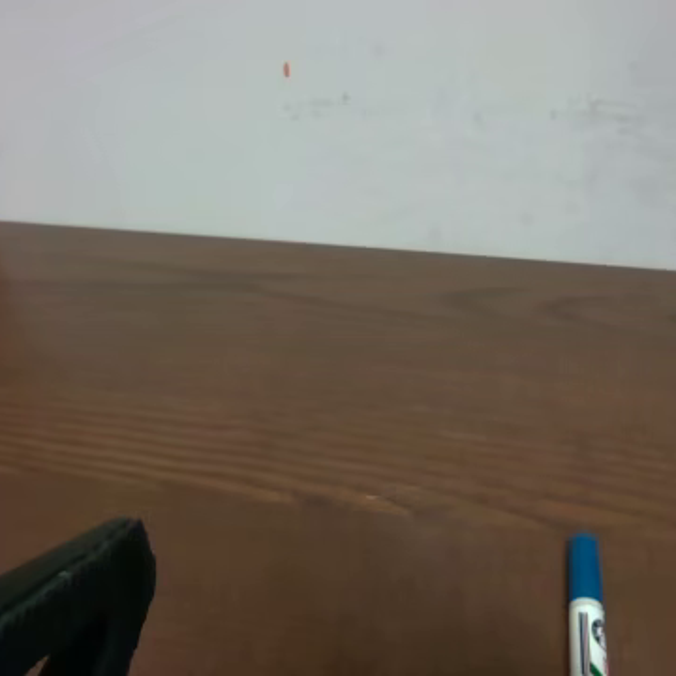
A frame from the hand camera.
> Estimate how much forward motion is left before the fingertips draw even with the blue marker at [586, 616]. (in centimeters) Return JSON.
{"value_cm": 10.9}
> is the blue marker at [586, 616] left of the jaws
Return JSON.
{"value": false}
